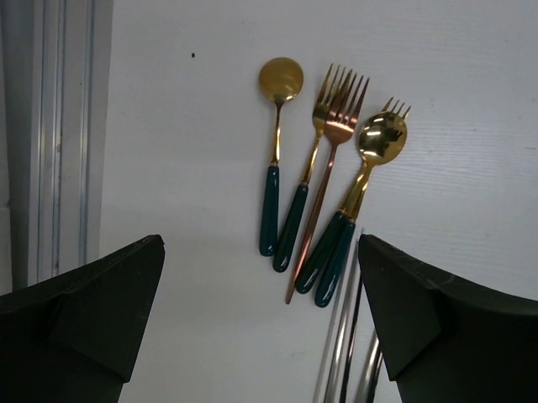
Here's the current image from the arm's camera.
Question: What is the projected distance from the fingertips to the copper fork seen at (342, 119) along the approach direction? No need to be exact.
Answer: roughly 17 cm

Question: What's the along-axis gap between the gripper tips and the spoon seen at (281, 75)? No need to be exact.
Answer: roughly 20 cm

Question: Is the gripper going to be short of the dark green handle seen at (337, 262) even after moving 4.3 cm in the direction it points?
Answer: yes

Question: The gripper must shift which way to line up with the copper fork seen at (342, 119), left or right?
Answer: right

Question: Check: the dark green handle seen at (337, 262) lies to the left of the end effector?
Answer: no

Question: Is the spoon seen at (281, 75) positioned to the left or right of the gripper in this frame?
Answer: right

